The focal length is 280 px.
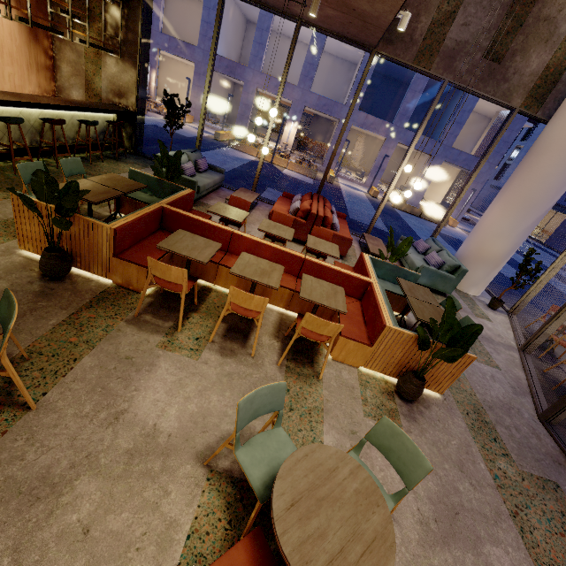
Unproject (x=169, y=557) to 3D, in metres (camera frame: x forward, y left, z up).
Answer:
(1.82, 0.73, -1.77)

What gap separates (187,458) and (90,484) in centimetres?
66

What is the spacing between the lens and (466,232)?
71.0 ft

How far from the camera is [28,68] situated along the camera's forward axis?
749 cm

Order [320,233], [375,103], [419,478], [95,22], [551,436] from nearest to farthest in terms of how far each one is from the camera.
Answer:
[419,478] < [551,436] < [320,233] < [95,22] < [375,103]

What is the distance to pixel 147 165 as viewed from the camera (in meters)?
8.45

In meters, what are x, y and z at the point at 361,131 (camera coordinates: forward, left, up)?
(27.95, -7.73, 14.98)

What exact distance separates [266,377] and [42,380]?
6.85 feet

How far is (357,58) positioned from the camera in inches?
984

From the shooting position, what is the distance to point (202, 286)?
4348 mm

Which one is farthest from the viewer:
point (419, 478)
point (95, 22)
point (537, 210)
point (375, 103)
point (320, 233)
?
point (375, 103)

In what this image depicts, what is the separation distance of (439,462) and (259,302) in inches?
103

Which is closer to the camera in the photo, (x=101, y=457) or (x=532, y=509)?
(x=101, y=457)

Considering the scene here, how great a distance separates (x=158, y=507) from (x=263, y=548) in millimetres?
857

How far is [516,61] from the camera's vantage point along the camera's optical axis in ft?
22.5

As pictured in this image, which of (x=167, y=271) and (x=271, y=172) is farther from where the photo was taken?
(x=271, y=172)

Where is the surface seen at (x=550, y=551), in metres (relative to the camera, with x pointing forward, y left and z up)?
(2.66, -2.52, -2.53)

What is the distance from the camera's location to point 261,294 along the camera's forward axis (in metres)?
4.41

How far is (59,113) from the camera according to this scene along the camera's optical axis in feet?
21.9

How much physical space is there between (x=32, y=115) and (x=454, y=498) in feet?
31.7

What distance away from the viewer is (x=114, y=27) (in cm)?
752

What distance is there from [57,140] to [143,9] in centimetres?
427
